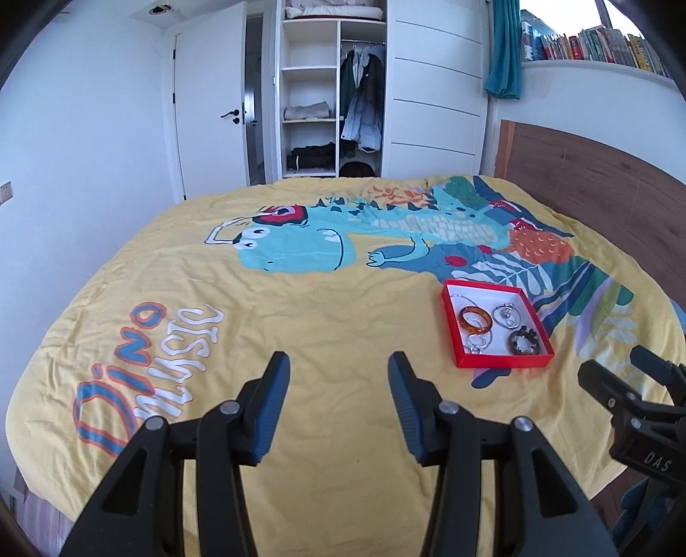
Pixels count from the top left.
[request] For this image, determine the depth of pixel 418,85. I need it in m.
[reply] 1.23
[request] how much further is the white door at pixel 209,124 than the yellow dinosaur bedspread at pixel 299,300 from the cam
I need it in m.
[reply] 1.05
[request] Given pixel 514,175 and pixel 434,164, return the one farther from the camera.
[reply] pixel 434,164
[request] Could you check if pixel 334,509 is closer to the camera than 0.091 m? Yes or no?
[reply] no
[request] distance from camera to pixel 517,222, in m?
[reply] 0.79
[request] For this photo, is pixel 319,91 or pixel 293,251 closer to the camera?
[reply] pixel 293,251
